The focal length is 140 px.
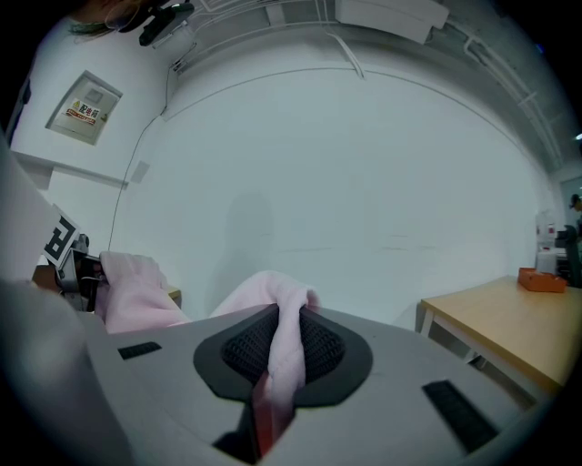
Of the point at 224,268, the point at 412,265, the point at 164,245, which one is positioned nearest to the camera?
the point at 412,265

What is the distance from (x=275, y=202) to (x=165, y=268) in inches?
33.20

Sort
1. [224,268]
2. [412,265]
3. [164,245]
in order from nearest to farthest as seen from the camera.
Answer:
[412,265], [224,268], [164,245]

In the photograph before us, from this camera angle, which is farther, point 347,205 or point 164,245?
point 164,245

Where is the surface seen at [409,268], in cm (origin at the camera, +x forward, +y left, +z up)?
(45.3, -49.8, -13.2)

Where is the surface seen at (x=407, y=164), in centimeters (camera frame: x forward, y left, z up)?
(45.5, -52.6, 32.0)

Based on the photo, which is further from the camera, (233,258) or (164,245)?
(164,245)

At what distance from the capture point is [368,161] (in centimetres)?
49.1

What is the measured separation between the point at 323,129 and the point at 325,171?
8.61 inches

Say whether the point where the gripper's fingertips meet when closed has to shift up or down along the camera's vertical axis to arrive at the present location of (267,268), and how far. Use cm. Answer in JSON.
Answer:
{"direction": "down", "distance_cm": 8.7}

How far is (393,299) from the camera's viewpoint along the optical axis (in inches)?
18.19

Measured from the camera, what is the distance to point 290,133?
1.807ft

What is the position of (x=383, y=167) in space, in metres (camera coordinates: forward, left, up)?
(0.479, -0.398, 0.294)

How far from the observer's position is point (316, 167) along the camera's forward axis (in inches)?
20.97

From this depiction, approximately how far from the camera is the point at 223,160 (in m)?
0.614

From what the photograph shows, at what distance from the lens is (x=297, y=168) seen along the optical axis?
54.8cm

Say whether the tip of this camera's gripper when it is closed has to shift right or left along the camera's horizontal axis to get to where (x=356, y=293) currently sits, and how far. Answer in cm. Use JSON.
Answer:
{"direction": "right", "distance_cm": 27.5}

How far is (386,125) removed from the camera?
0.465m

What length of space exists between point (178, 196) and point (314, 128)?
829 mm

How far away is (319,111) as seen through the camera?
524 mm

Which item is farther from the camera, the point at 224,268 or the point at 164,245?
the point at 164,245

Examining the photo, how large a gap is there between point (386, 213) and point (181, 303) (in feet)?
3.915

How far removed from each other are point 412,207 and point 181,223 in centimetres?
115.7

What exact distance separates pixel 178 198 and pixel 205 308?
0.655 metres

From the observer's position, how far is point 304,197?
0.544 m

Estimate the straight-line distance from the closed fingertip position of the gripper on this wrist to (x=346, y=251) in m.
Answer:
0.466

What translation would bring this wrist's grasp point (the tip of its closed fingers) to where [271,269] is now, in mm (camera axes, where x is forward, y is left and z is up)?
(462, 70, -90)
